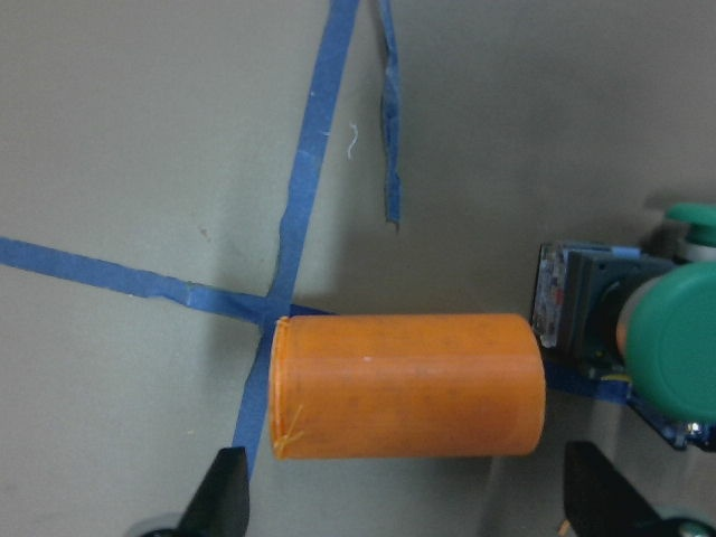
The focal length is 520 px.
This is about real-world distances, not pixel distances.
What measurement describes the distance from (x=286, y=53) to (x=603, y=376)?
147mm

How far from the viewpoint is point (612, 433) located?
200mm

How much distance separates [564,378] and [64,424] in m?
0.189

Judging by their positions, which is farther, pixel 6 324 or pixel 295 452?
pixel 6 324

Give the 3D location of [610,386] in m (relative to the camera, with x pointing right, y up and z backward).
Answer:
(0.095, -0.044, -0.198)

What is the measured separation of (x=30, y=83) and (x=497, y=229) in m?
0.171

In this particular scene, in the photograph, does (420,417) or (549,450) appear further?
(549,450)

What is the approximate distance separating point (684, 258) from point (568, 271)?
3.8 cm

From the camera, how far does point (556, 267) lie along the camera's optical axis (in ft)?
0.574

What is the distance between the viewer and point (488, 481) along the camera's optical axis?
20.1 cm

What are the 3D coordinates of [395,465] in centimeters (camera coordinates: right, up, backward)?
(1.3, -7.5, -20.0)

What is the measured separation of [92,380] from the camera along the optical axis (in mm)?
192

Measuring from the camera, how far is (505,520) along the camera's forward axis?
204 mm

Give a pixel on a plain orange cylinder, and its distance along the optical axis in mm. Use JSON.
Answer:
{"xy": [408, 387], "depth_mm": 151}

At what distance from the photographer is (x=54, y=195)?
0.599 ft

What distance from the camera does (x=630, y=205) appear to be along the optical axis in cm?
18.9

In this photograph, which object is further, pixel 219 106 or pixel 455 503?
pixel 455 503

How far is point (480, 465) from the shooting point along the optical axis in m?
0.201
